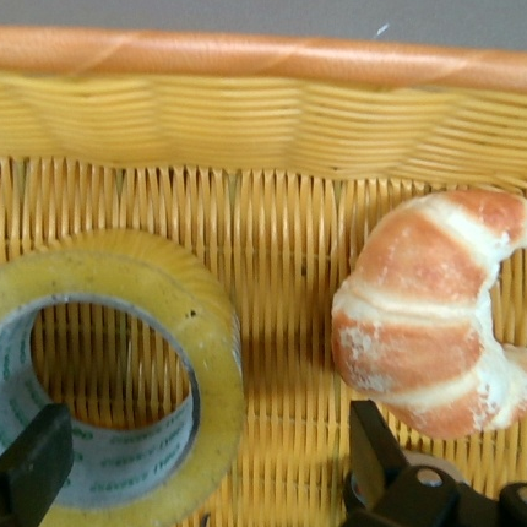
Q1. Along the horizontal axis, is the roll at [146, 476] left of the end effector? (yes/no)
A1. yes

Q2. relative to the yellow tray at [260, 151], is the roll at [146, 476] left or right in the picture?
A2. left

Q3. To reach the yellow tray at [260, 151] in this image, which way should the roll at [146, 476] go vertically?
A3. up

